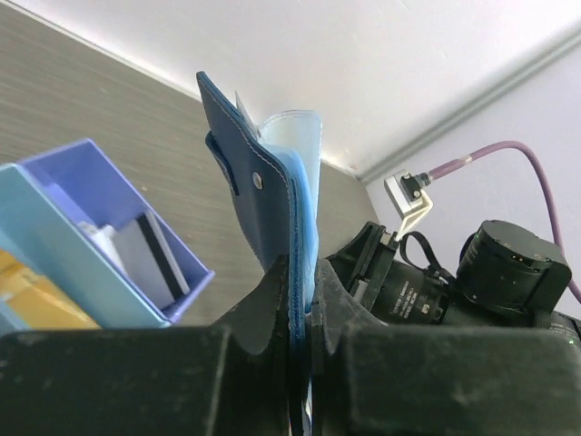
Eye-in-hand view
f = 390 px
Seen from the camera, the point at (321, 77) lies at a depth of 719 mm.
Seen from the camera, the point at (393, 221) lies at a depth of 967 mm.
Seen from the camera, the point at (180, 261) lies at a depth of 383 mm.
